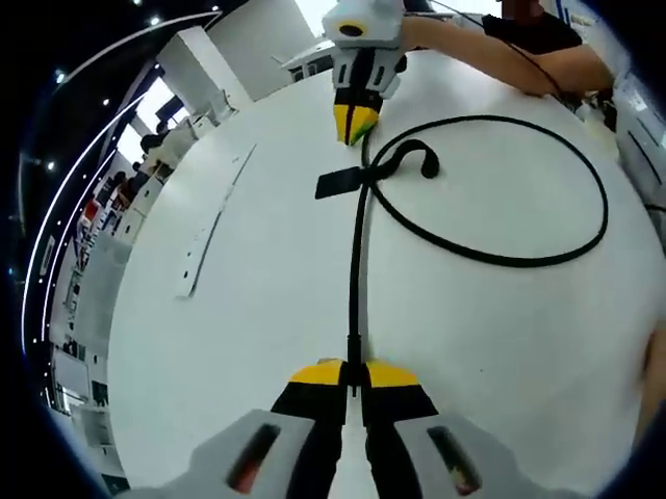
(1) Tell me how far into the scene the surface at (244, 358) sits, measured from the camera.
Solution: 15.3 centimeters
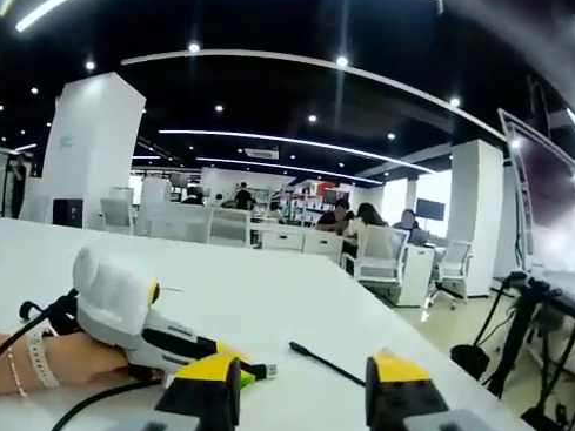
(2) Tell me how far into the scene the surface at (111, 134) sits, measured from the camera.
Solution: 256.3 centimeters
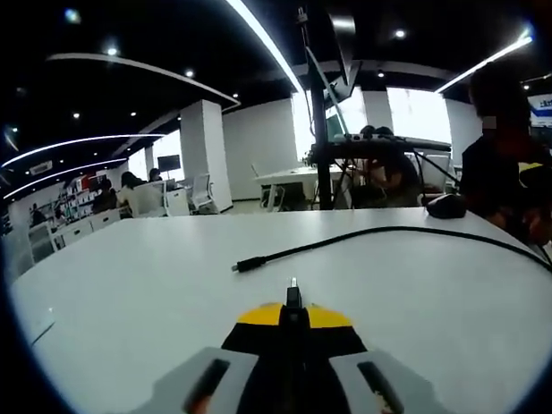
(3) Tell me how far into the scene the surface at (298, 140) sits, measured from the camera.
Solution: 429.3 centimeters
